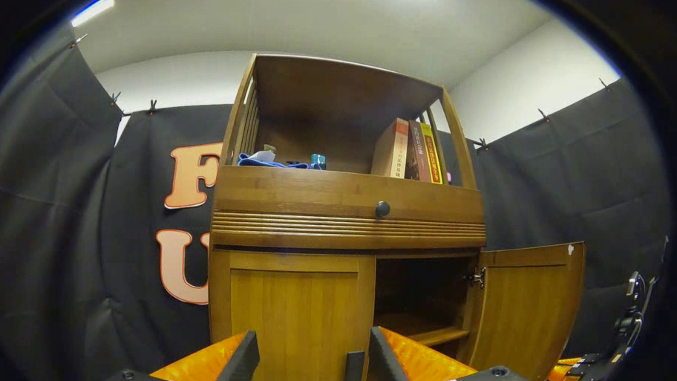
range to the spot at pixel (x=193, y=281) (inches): 27.4
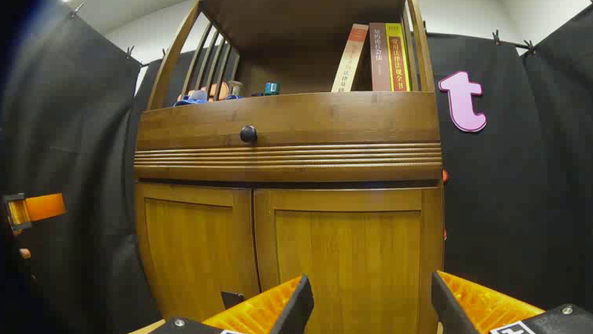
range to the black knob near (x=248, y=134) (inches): 14.9
